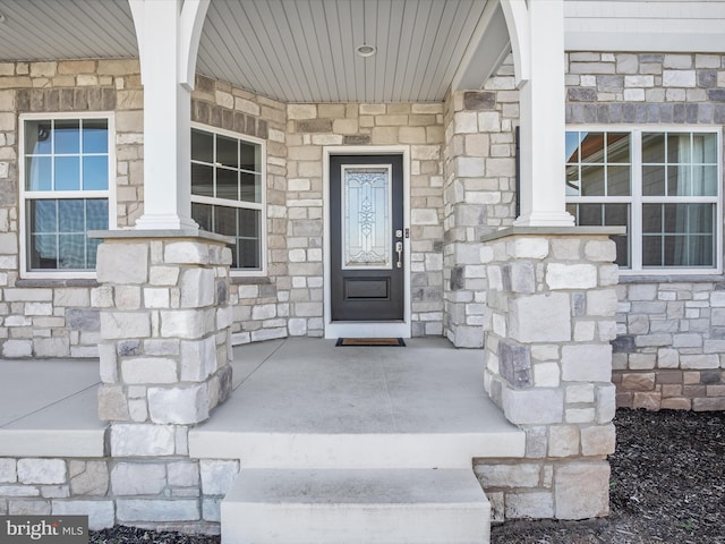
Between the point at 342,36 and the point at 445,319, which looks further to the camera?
the point at 445,319

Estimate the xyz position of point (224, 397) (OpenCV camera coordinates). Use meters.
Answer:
(-0.79, 0.72, 2.54)

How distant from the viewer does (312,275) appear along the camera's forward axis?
4.51m

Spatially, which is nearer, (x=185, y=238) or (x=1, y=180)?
(x=185, y=238)

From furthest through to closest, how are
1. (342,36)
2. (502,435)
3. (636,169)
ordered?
(636,169) > (342,36) > (502,435)

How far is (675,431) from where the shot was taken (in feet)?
11.6

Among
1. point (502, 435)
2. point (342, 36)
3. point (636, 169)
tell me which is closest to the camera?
point (502, 435)

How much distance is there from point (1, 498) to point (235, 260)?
246cm

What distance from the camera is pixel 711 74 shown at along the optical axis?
3.99m

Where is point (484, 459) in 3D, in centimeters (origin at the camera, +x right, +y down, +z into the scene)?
(60, 93, 219)

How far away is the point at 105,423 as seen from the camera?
7.27 ft

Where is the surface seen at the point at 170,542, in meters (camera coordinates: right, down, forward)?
(-0.91, 1.28, 2.10)

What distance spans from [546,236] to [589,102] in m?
2.59

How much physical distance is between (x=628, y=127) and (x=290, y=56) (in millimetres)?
3079

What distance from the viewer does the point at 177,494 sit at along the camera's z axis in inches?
85.4

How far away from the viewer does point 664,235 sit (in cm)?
410

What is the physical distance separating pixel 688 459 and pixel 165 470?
10.8ft

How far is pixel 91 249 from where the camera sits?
12.6ft

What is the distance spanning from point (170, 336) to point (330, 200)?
273 centimetres

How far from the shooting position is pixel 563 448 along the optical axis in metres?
2.17

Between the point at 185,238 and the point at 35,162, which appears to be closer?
the point at 185,238

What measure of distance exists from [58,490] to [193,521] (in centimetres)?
69

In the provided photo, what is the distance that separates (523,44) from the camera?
7.80 feet
